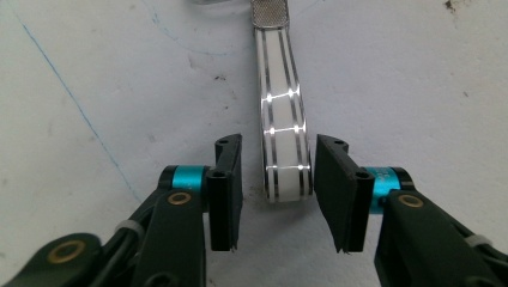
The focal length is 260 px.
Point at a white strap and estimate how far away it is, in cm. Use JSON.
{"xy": [284, 120], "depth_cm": 10.3}
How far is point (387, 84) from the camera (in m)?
0.119
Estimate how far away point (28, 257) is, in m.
0.112
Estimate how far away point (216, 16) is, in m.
0.125
